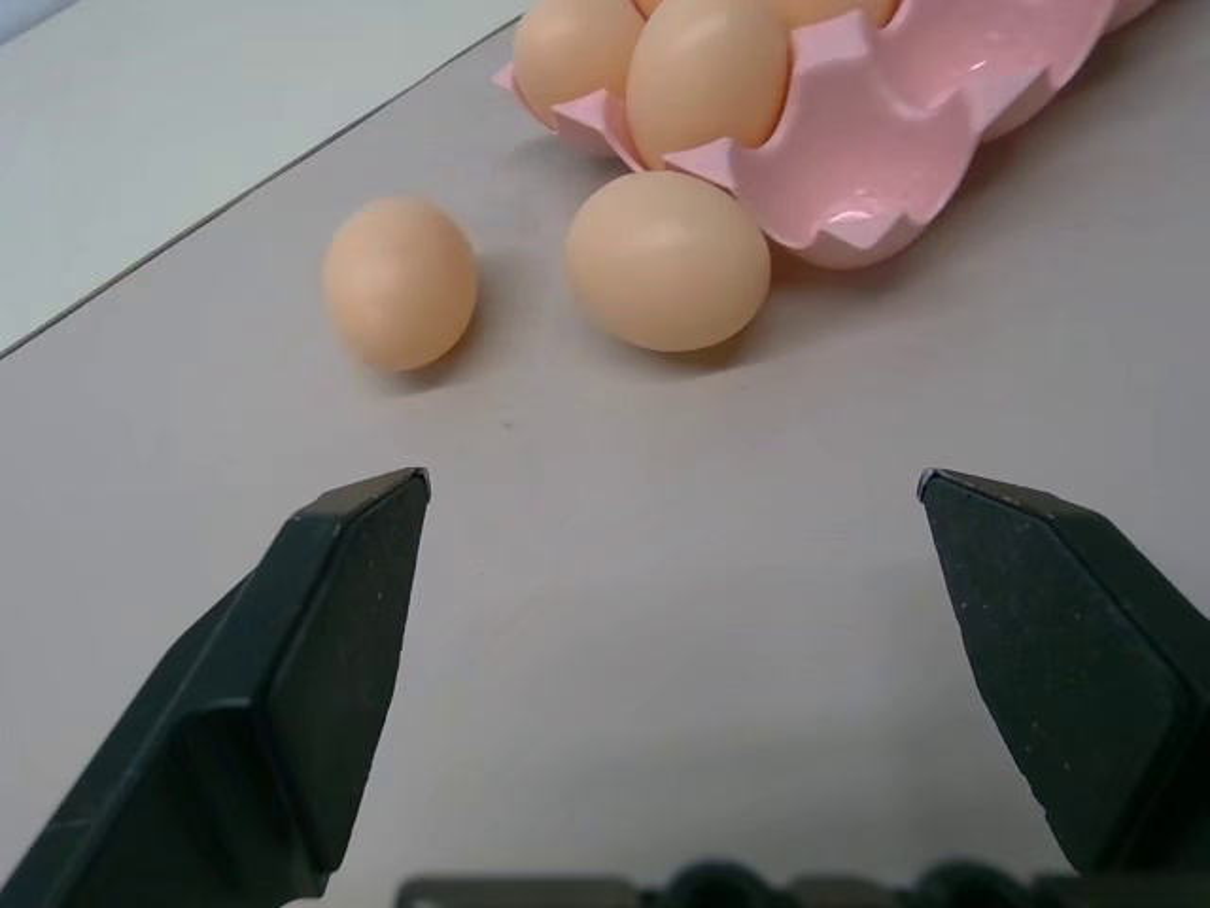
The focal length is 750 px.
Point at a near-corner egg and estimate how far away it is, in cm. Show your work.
Position in the image: (708, 80)
Opposite edges: (628, 84), (787, 84)
Size in pixels = 787 - 628 = 159 px
Physical size: about 3.6 cm
Distance from the camera = focal length * physical size / size in pixels = 750 * 3.6 / 159 = 17.0 cm
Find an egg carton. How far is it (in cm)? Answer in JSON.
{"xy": [893, 104], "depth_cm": 16.3}
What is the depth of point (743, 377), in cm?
16.4
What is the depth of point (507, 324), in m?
0.20
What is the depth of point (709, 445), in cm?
15.7
